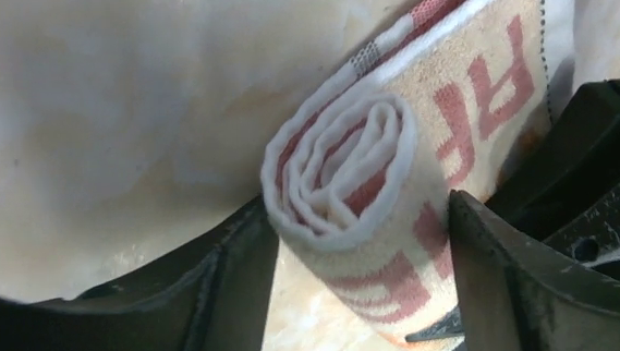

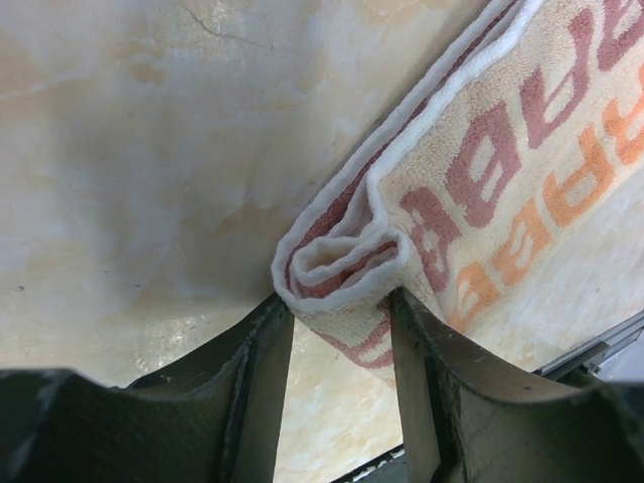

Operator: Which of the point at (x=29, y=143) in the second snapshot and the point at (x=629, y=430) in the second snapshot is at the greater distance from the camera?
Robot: the point at (x=29, y=143) in the second snapshot
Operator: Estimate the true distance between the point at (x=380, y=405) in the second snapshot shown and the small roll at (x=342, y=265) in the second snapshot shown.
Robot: around 0.141 m
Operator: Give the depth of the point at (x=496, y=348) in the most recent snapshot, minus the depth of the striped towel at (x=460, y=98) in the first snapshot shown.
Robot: 0.150 m
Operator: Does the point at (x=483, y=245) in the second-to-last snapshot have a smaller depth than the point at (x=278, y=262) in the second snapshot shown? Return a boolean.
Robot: true
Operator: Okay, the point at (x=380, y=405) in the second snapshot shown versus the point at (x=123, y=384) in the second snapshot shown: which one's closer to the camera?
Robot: the point at (x=123, y=384) in the second snapshot shown
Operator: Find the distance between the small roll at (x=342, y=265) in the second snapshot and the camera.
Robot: around 0.132 m
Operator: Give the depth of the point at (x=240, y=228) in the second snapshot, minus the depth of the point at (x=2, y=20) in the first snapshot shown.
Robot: 0.038 m
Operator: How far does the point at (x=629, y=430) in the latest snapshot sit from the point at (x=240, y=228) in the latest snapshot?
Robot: around 0.108 m
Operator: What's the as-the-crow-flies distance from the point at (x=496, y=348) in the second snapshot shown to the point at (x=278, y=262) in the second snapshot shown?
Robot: around 0.234 m
